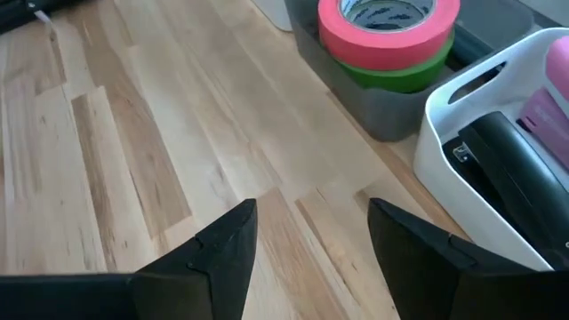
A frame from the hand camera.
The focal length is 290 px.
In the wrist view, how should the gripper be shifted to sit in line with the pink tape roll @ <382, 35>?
right by 0.07m, up by 0.07m
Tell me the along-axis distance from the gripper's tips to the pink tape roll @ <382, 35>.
0.16m
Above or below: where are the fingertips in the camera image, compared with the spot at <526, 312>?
above
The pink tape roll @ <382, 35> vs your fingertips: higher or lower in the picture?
higher
